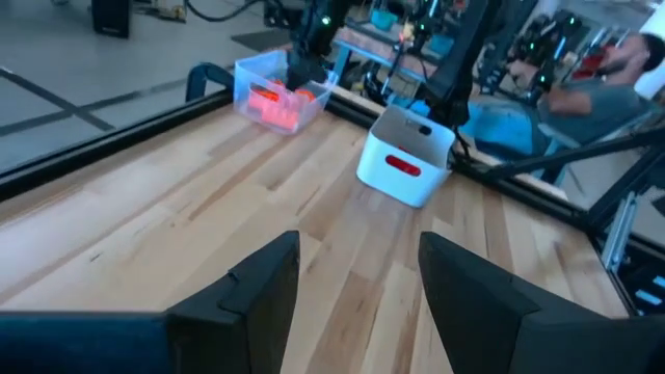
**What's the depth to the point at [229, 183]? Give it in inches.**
Roughly 17 inches.

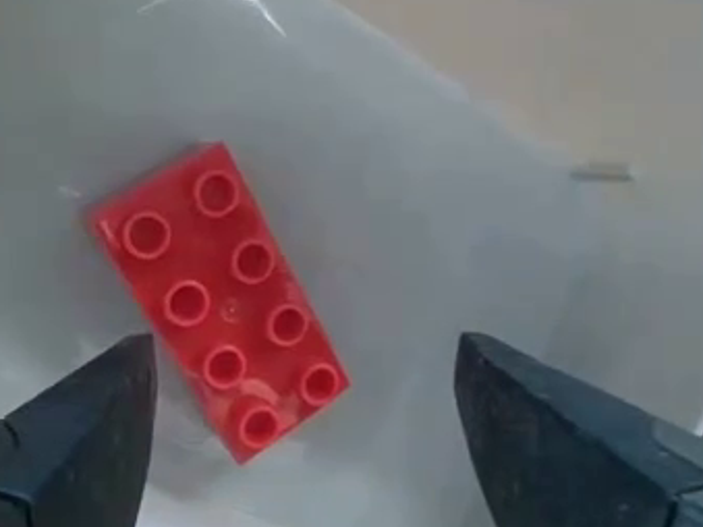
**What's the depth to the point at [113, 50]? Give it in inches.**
Roughly 6 inches.

